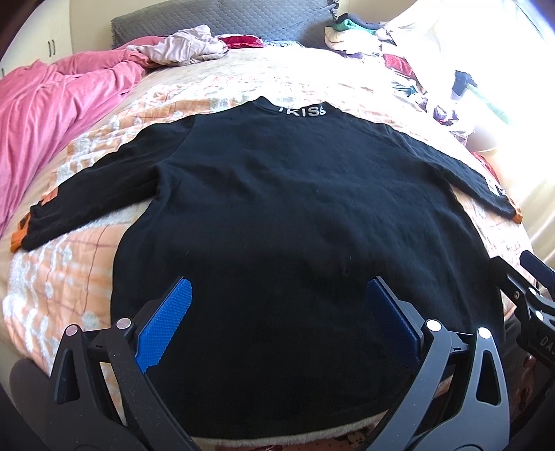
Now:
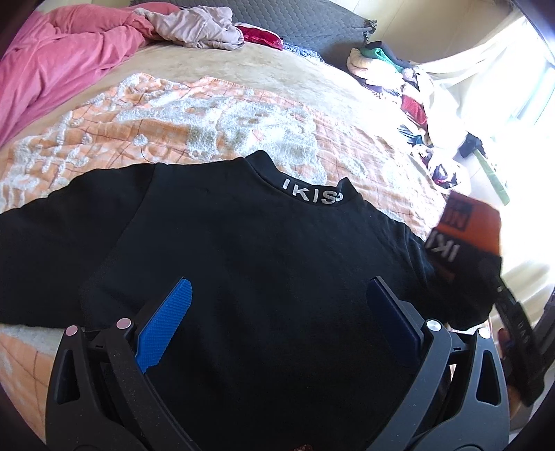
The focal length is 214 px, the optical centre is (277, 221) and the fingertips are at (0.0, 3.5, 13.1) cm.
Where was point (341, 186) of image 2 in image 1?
[322, 105]
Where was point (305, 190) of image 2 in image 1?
[295, 110]
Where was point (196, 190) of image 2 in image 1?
[224, 119]
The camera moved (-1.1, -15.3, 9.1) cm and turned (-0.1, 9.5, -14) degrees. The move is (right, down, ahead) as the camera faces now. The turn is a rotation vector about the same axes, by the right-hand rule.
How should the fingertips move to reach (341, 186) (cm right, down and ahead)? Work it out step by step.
In image 1: (322, 105)
Lens distortion: too large to triangulate
Estimated depth ≈ 28.2 cm
Right of the camera ≈ 8.8 cm
Down from the camera ≈ -4.8 cm
From the fingertips = (right, down, depth) - fingertips = (8.8, -4.8, 28.2) - (0.0, 3.5, 13.1) = (8.8, -8.3, 15.1) cm
Between the fingers? no
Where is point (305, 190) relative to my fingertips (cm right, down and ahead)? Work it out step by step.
In image 1: (295, 110)
Lens distortion: too large to triangulate
Estimated depth ≈ 26.0 cm
Right of the camera = (x - centre x) * depth / focal length = (305 - 277) * 26.0 / 214 = 3.4 cm
Down from the camera = (y - centre y) * depth / focal length = (190 - 221) * 26.0 / 214 = -3.8 cm
From the fingertips = (right, down, depth) - fingertips = (3.4, -3.8, 26.0) - (0.0, 3.5, 13.1) = (3.4, -7.3, 12.9) cm
Between the fingers? no
